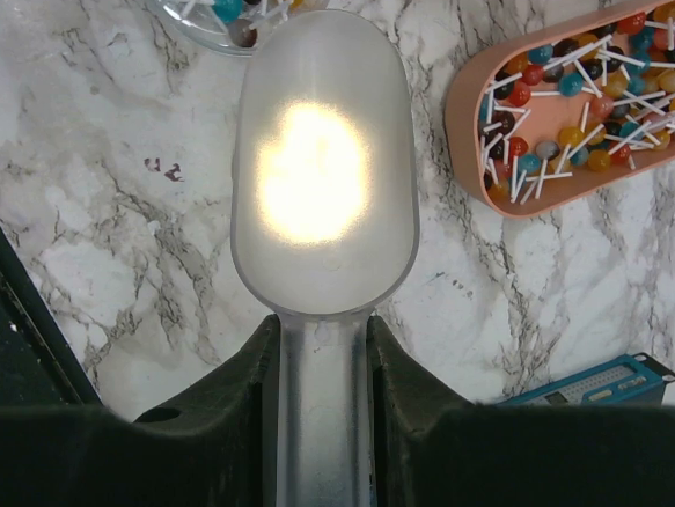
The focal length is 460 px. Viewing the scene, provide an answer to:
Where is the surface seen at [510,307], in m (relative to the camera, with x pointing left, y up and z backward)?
(-0.144, -0.045, -0.372)

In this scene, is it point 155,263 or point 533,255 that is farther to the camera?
point 533,255

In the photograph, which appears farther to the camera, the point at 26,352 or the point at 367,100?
the point at 26,352

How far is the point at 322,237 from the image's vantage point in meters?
0.130

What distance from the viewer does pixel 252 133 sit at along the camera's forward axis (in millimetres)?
134

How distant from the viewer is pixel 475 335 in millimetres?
374

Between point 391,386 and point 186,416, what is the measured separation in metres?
0.037

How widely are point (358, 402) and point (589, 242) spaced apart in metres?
0.320

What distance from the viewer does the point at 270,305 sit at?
0.428 ft

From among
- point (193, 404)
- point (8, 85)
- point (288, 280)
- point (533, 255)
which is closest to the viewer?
point (193, 404)

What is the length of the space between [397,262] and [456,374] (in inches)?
11.27

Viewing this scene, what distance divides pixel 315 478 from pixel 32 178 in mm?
217

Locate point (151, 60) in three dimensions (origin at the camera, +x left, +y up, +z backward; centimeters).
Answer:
(9.4, 9.8, -23.3)

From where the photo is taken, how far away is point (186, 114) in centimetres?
24.7

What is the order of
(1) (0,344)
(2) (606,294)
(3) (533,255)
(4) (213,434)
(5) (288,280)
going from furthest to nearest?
(2) (606,294) > (3) (533,255) > (1) (0,344) > (5) (288,280) > (4) (213,434)

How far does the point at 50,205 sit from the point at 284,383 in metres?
0.202

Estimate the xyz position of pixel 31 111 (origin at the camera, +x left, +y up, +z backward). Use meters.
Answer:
(0.151, 0.070, -0.227)

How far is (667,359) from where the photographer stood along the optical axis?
47.0 cm

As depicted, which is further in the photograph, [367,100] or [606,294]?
[606,294]

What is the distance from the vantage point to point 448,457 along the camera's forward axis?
39mm

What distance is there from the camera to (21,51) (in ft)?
0.711

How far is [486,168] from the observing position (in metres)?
0.292

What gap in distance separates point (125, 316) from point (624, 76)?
0.357m
